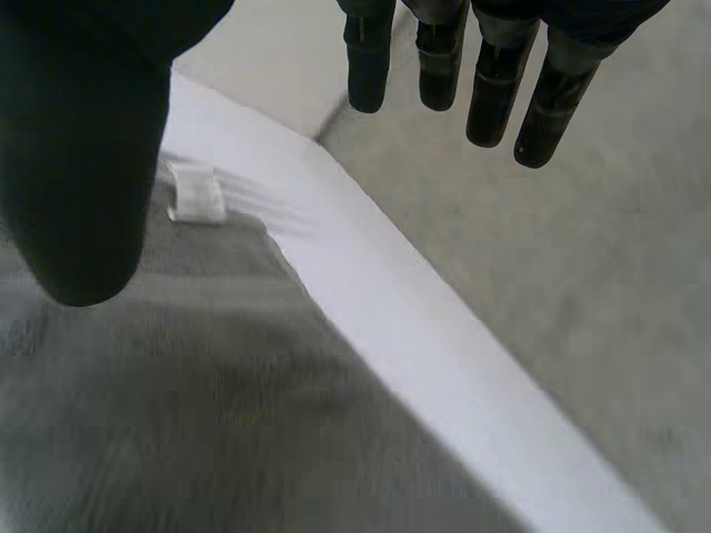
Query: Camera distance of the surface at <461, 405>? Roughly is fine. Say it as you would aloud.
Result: Sixteen inches
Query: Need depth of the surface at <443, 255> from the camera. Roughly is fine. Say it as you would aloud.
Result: Twenty-nine inches
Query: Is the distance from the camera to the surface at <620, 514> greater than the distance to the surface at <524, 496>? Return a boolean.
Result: True
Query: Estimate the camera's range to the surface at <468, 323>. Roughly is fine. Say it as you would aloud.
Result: Twenty-five inches
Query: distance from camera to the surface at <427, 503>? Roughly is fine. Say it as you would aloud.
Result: Eleven inches
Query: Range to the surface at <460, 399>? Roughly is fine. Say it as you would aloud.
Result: Seventeen inches
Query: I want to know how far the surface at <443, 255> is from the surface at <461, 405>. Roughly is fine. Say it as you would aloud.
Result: Fourteen inches
